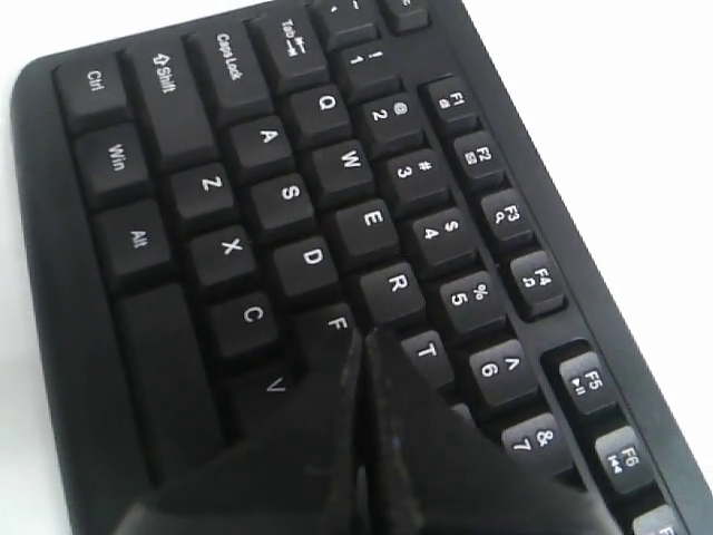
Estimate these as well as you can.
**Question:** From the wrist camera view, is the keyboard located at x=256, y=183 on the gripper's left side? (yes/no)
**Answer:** Yes

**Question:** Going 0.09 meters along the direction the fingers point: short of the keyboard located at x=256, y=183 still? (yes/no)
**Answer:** No

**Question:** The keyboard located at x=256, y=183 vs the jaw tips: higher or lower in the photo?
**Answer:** Higher

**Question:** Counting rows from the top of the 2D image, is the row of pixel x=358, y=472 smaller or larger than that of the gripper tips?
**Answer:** Larger

